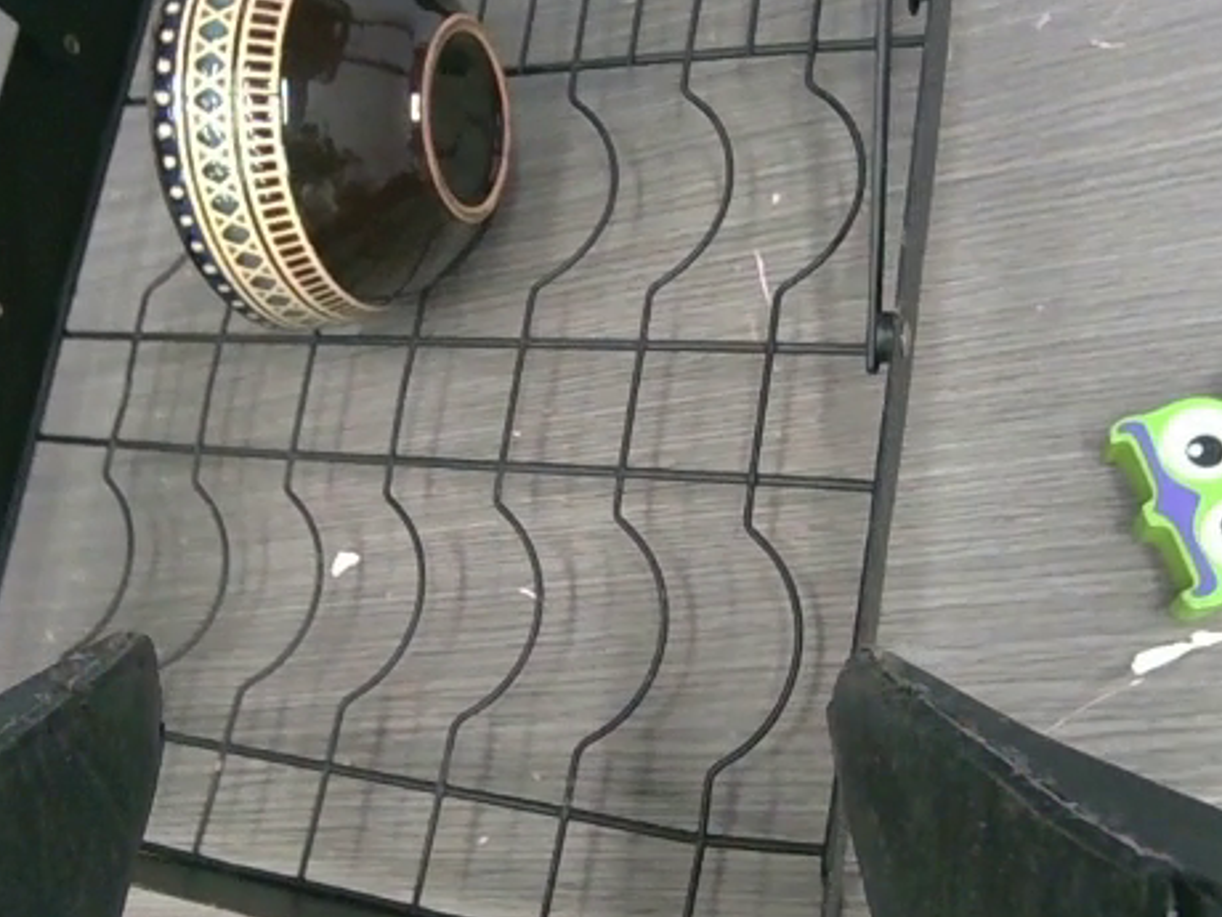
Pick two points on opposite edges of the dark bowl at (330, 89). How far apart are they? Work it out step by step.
Real size ≈ 9.5 cm
Edge pixels: (155, 120), (508, 120)
Size in the image = 508 - 155 = 353 px
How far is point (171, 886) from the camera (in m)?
0.34
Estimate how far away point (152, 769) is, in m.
0.15
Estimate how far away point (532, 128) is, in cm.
36.9
